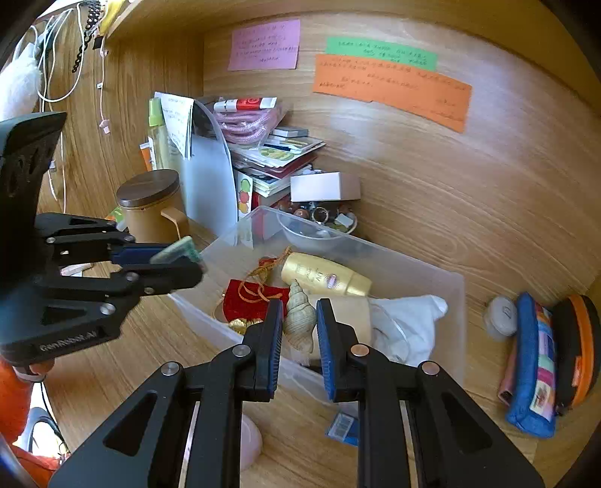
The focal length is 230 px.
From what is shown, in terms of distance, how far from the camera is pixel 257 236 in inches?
11.88

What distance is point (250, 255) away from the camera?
0.303 meters

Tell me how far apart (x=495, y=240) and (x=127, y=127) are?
0.601 meters

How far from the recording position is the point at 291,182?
297 mm

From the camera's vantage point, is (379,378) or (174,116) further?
(174,116)

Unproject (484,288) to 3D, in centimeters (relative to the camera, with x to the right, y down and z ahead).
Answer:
(28.3, 5.9, 26.3)

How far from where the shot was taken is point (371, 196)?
0.314 metres

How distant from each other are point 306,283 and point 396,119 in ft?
0.757

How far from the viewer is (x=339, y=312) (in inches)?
7.07

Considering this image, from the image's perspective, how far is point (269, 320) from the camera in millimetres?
101

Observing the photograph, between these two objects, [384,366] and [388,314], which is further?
[388,314]

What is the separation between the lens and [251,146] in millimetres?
272

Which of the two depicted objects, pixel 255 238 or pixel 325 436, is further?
pixel 255 238

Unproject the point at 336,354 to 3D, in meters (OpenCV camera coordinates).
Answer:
(0.015, 0.039, 0.079)

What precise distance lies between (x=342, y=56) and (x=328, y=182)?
18.0 cm

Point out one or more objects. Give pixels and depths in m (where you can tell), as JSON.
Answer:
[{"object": "pink round container", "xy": [249, 442], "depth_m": 0.119}, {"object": "clear bowl", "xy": [319, 229]}]

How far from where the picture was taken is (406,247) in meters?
0.318

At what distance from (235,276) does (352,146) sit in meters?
0.235
